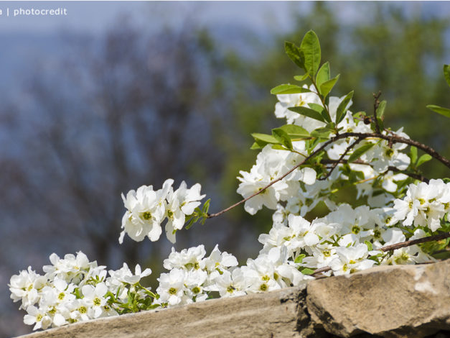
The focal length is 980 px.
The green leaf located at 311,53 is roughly 1.8 cm across.
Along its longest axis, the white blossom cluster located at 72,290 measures 15.8 cm.
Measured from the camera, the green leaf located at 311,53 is 98.2 cm away.
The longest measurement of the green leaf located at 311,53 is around 4.8 cm.
